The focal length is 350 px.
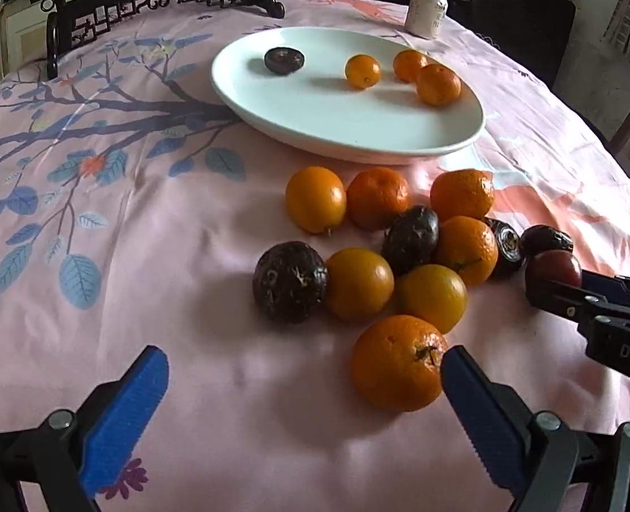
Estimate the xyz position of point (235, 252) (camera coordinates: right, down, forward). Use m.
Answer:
(-0.045, -0.002, 0.193)

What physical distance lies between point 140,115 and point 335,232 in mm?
214

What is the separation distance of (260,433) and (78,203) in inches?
7.65

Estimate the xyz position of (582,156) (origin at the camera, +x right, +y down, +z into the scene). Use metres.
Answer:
(0.330, -0.120, 0.319)

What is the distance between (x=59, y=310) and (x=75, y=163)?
0.455 ft

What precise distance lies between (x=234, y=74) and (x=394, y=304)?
25.3cm

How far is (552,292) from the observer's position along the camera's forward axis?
166 mm

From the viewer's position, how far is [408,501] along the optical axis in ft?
0.392

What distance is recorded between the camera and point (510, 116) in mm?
343

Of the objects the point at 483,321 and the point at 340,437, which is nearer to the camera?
the point at 340,437

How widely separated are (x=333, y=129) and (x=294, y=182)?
94mm

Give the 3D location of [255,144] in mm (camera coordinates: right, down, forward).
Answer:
(-45, -85, 254)

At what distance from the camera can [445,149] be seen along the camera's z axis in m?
0.223

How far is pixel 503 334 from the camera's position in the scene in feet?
0.592

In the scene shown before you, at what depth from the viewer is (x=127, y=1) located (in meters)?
0.368

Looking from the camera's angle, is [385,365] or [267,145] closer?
[385,365]

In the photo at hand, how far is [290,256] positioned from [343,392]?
0.223 ft

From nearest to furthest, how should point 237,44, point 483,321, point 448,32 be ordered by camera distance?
point 483,321, point 237,44, point 448,32

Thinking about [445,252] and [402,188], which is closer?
[445,252]

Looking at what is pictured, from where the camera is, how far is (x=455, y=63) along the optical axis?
16.23 inches

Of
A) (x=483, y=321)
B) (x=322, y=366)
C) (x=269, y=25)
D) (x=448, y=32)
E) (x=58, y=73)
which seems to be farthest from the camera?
(x=448, y=32)

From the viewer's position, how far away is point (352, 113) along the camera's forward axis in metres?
0.286

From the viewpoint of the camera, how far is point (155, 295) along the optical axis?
171mm
